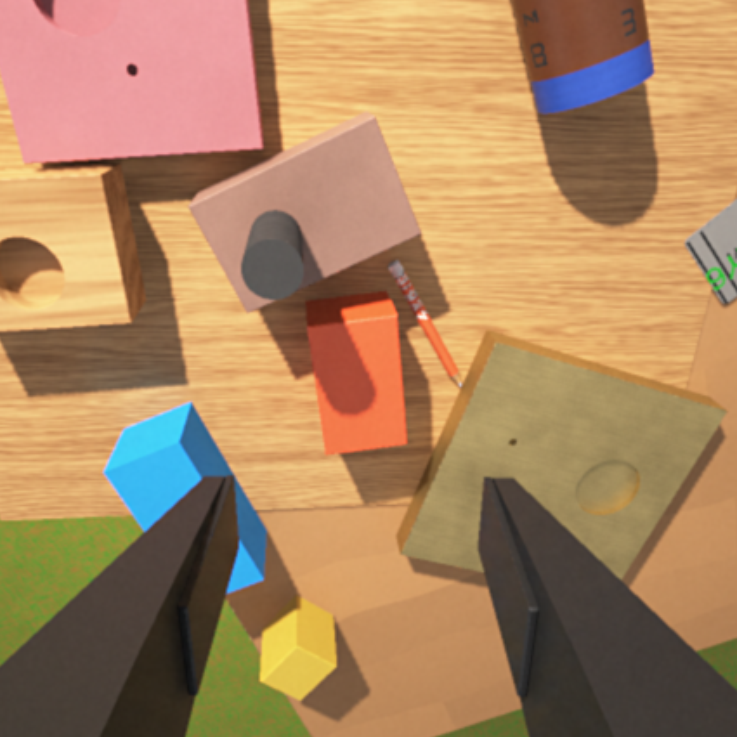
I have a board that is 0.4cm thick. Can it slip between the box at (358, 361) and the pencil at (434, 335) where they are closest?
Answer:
Yes.
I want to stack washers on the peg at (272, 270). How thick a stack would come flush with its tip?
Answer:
About 6.1cm.
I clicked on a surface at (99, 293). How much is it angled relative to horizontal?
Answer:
About 0°.
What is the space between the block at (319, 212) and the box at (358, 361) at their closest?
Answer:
About 1.9cm.
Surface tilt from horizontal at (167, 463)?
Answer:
About 0°.
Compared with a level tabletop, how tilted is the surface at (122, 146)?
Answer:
About 0°.
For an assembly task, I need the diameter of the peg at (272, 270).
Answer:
About 2.6cm.
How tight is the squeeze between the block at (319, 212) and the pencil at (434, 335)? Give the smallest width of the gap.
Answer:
About 1.8cm.
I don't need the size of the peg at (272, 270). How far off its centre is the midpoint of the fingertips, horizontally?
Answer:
About 2.2cm.
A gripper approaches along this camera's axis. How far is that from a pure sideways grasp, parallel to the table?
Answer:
About 65°.
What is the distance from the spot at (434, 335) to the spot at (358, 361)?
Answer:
About 6.2cm.
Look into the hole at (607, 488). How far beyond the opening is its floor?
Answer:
About 0.4cm.
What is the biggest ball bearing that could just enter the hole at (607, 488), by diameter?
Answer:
About 4.4cm.
